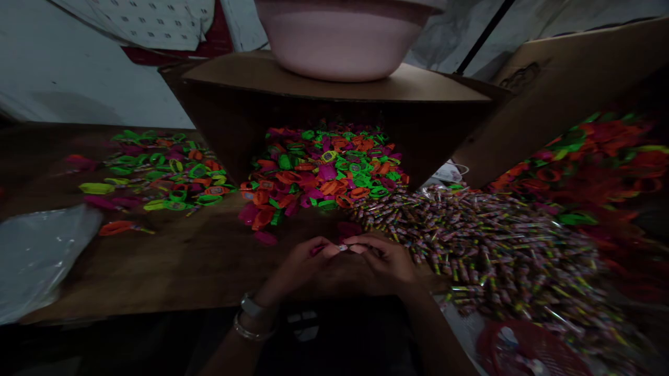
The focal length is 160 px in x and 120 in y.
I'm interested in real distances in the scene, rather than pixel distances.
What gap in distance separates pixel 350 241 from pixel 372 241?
3.7cm

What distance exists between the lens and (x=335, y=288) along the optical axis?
0.328 meters

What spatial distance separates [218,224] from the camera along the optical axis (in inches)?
16.61

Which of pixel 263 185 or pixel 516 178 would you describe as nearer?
pixel 263 185

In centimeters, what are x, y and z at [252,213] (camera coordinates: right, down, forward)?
(-19.6, 8.6, 42.1)

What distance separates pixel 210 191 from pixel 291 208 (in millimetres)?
241

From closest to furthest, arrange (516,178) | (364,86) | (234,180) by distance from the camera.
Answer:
(364,86), (234,180), (516,178)

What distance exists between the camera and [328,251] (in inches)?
9.75

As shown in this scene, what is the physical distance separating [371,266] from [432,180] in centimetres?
54.1

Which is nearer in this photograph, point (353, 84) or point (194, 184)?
point (353, 84)

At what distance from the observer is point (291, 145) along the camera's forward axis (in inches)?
21.44

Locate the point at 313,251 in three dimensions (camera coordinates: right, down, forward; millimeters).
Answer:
(-26, 133, 265)

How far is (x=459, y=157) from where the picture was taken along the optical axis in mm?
801

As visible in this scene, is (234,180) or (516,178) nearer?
(234,180)

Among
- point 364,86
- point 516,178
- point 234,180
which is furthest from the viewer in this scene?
point 516,178

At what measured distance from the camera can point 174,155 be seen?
622 millimetres

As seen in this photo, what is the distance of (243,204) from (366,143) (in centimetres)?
49.3

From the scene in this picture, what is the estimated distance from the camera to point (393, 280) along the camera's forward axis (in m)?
0.223

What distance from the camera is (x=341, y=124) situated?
2.425 ft

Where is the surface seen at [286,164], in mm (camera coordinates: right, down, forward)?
(-126, -94, 488)

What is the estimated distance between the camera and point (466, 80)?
1.148 ft

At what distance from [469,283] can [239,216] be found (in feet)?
1.834

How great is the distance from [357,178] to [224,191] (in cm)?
39.1
